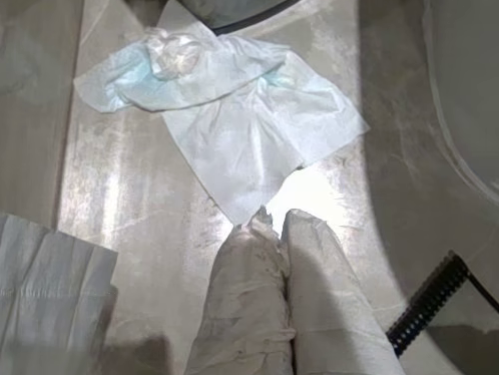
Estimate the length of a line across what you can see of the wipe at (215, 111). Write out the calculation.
Actual size ≈ 13.6 cm
Edge pixels: (182, 153), (271, 43)
Size in pixels = √((271 − 182)² + (153 − 43)²) = 141 px
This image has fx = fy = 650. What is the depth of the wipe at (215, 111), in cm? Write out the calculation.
Depth = focal length × actual size / size in pixels = 650 × 13.6 / 141 = 62.7 cm
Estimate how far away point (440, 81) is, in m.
0.625
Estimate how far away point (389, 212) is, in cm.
63.2
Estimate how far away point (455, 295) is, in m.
0.626
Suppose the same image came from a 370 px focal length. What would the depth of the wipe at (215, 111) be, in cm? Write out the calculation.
Depth = focal length × actual size / size in pixels = 370 × 13.6 / 141 = 35.7 cm
